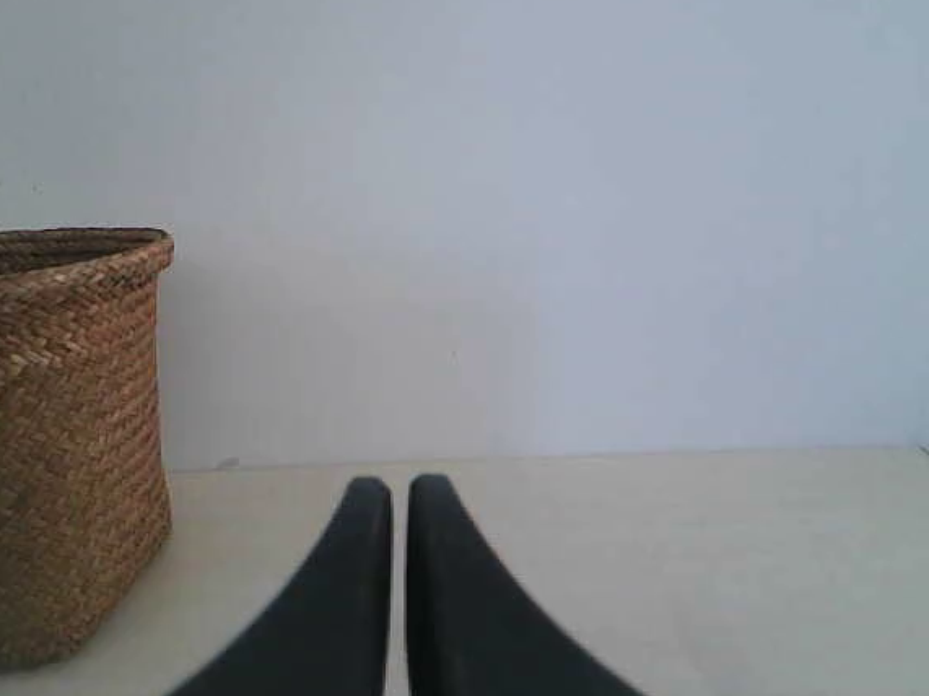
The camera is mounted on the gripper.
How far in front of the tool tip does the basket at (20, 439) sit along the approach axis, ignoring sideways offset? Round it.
roughly 30 centimetres

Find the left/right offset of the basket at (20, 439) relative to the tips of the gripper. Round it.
21 centimetres to the left

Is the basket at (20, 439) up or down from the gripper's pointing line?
down

